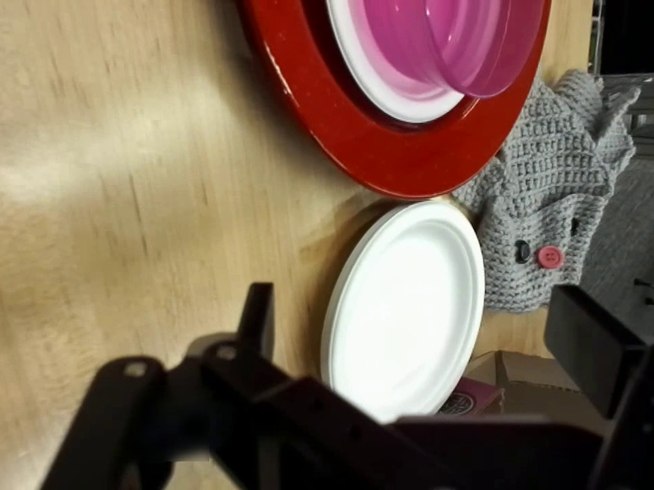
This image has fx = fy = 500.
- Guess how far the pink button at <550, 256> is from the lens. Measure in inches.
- 14.8 in
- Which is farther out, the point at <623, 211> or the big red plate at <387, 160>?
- the point at <623, 211>
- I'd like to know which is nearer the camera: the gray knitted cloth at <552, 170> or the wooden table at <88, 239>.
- the wooden table
